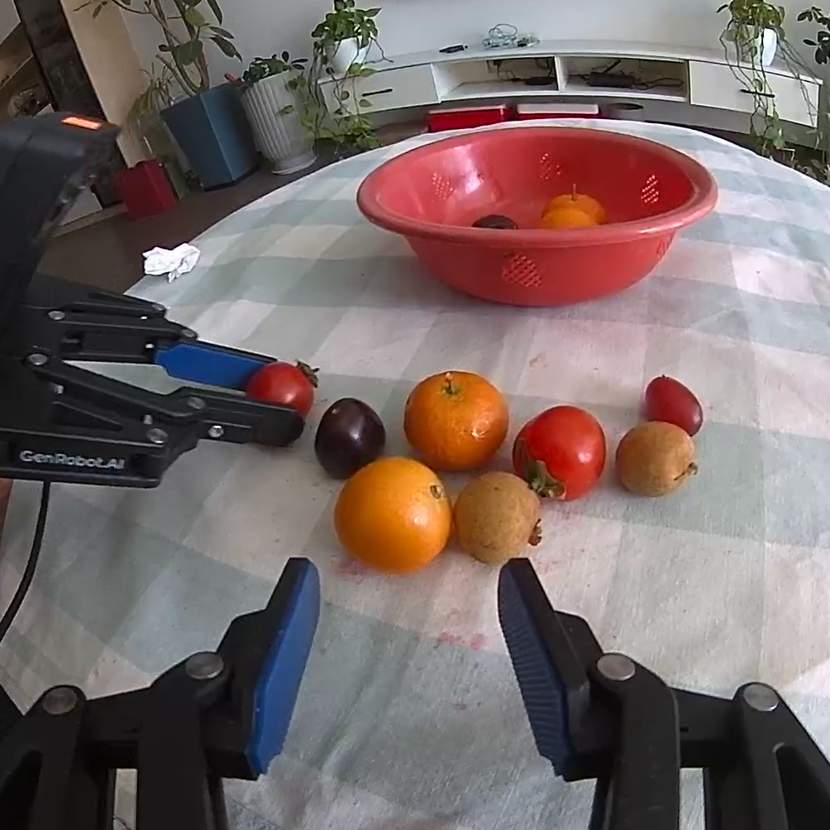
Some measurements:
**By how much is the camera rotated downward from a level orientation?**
45 deg

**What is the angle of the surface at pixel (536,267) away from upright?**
21 deg

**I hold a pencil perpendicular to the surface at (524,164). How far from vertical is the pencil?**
65 deg

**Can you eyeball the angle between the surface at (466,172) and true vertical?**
22 deg

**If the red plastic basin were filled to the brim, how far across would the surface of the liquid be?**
19 cm

